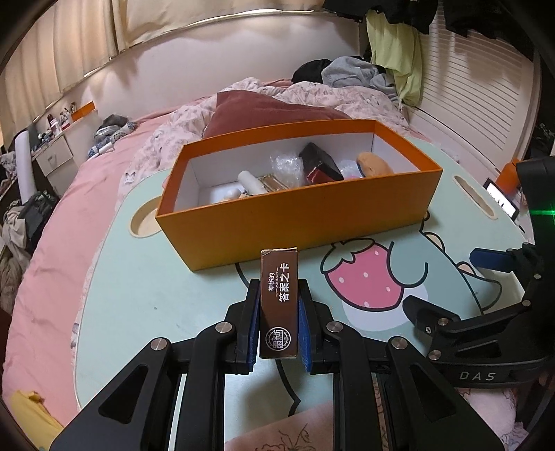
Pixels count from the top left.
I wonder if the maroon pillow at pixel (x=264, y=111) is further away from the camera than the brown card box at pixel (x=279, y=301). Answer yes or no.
Yes.

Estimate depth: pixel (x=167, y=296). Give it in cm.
16.6 cm.

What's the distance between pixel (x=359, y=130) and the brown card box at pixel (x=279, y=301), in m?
0.238 m.

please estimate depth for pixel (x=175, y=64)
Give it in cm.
89.2 cm.

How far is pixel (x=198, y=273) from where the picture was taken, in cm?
18.0 cm.

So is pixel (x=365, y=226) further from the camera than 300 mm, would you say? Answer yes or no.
No.

